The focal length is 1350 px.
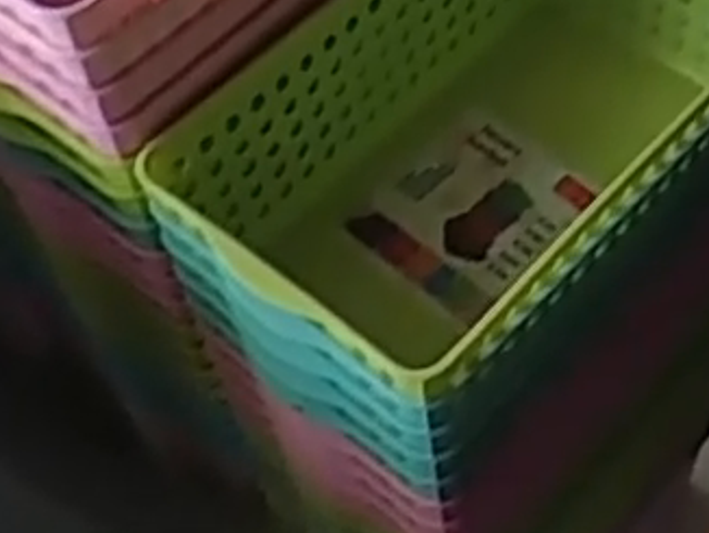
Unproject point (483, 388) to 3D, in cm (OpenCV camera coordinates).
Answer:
(5.1, 4.8, 53.1)

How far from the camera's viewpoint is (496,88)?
2.323 ft

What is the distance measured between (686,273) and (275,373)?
0.225 meters

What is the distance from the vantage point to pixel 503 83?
71.0cm

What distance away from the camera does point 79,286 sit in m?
0.750

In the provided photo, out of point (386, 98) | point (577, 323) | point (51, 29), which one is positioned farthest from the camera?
point (386, 98)

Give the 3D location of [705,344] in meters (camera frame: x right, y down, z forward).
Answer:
(0.203, 0.046, 0.765)

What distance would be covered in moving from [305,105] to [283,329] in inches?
5.22

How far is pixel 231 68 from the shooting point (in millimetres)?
580

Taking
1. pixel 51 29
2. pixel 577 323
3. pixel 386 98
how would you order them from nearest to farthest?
pixel 51 29 < pixel 577 323 < pixel 386 98

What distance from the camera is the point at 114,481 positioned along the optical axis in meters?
1.013

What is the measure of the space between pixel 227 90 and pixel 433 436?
0.172 m

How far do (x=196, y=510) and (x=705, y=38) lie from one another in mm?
499

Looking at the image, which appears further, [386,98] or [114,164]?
[386,98]

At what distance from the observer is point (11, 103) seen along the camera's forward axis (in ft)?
1.929

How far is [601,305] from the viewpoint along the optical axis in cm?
59.5

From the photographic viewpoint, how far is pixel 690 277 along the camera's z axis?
2.218 feet

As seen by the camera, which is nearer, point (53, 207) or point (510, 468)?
point (510, 468)

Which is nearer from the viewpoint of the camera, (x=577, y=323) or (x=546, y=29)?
(x=577, y=323)

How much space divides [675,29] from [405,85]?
0.461ft

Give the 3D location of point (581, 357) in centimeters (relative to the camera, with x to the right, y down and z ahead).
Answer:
(10.5, 4.2, 61.7)

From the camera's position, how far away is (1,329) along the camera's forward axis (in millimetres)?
884

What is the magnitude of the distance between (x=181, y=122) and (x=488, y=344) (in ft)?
0.530
